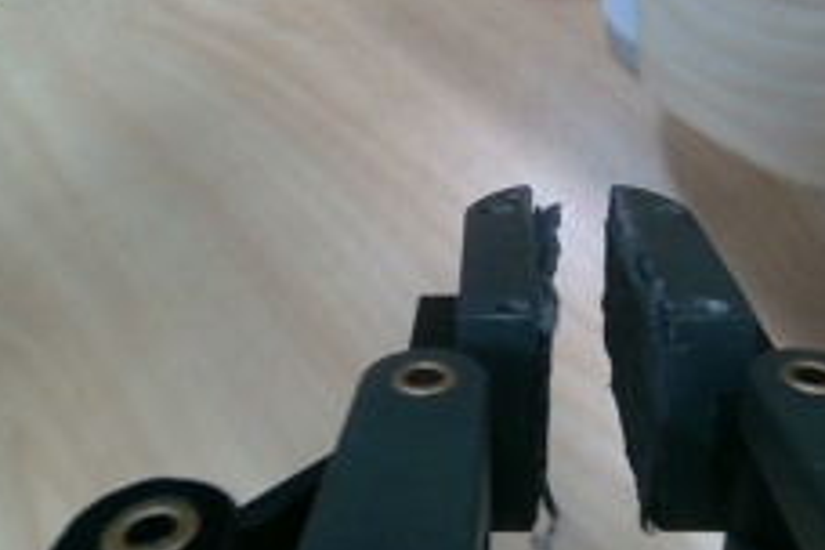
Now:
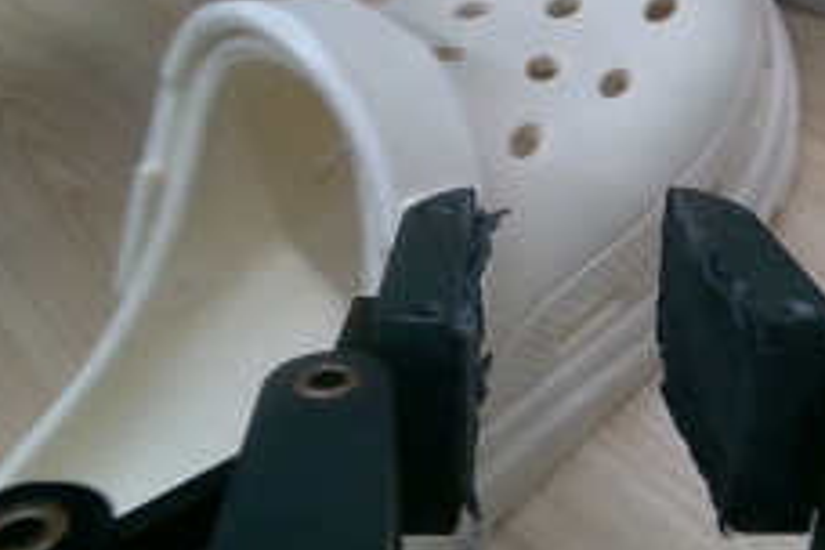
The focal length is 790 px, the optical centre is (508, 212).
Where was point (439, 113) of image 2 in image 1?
out of view
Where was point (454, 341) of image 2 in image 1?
on the gripper
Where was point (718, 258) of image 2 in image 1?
on the gripper
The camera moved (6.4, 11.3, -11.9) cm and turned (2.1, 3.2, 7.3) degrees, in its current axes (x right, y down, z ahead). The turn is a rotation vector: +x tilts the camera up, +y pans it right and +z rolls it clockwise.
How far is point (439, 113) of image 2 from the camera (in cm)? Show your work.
In image 1: out of view, so can't triangulate
Depth: about 13.6 cm
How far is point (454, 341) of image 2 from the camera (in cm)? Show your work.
In image 1: it moves with the camera, so can't triangulate
Depth: about 7.5 cm
